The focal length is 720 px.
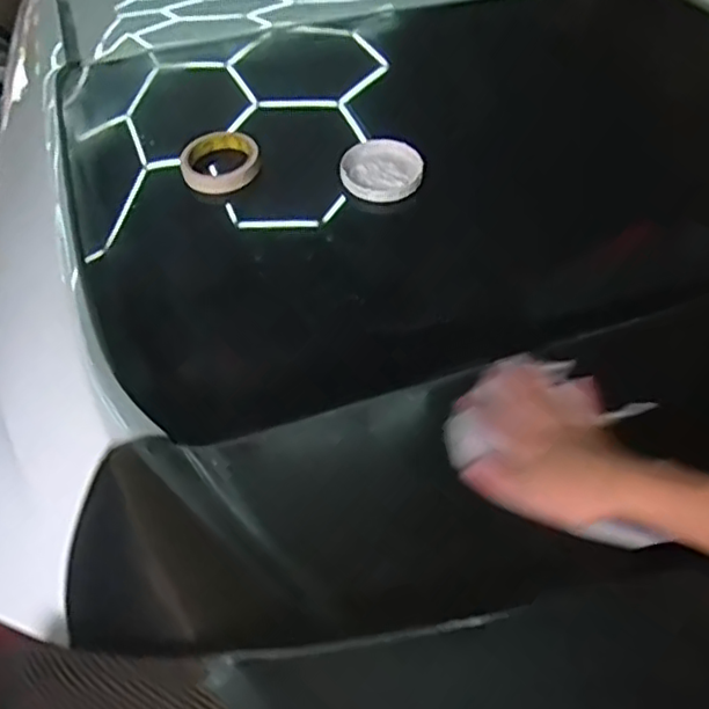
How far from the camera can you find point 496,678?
0.458 metres

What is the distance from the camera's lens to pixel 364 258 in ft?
2.441

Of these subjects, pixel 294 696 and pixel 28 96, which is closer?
pixel 294 696

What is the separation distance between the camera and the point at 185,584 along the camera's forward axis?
53.3 cm

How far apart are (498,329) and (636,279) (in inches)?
18.47

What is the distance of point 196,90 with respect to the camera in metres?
1.918

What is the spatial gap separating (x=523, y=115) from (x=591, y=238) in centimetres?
30.3

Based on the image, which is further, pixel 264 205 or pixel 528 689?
pixel 264 205

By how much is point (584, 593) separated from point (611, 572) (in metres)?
0.027

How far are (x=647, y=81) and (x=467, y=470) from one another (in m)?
0.990

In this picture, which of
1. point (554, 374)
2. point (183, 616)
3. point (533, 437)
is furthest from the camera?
point (554, 374)

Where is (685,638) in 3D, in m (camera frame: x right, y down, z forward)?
(0.213, 0.183, 0.460)

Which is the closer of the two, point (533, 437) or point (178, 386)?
point (533, 437)

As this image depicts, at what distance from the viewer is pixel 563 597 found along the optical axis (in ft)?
1.606

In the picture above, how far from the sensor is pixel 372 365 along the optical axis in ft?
2.454

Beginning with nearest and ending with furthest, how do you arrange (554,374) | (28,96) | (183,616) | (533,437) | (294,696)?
(294,696) < (183,616) < (533,437) < (554,374) < (28,96)

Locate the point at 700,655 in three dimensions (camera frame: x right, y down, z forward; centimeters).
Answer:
(22.0, 19.1, 45.5)

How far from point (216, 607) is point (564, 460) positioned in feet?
0.912

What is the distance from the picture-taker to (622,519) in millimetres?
509

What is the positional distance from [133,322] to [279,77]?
1.592 meters

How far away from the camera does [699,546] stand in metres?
0.477

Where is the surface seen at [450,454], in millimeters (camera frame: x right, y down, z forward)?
(79, 83, 595)

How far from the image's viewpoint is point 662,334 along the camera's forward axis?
1.425 m
